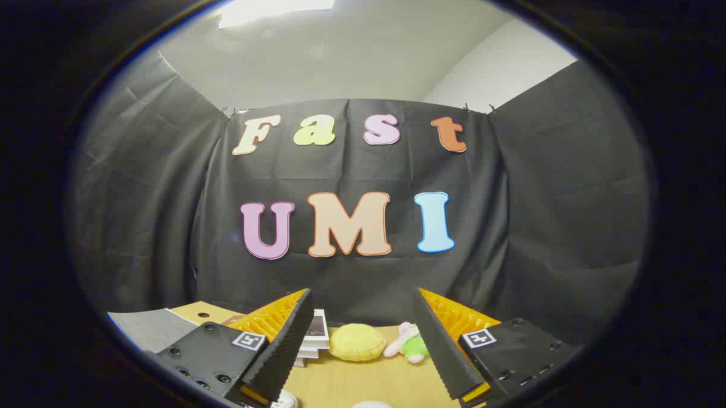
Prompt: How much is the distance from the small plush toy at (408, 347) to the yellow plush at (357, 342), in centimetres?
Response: 13.5 centimeters or so.

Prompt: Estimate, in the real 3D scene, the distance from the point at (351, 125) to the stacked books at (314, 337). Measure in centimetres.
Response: About 107.8 centimeters.

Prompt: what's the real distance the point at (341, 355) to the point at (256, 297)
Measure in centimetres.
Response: Roughly 65.2 centimeters.

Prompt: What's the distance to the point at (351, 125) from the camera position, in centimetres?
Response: Approximately 99.7 centimeters.

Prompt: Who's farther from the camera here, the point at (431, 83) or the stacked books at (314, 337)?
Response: My answer is the point at (431, 83).

